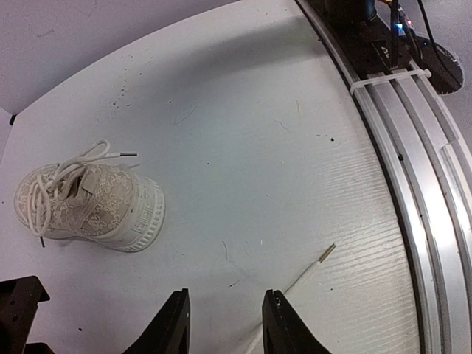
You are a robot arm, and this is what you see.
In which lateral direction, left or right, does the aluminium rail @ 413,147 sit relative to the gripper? right
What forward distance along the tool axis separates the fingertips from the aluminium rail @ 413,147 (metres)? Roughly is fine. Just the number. 0.11
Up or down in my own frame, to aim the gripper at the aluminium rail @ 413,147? up
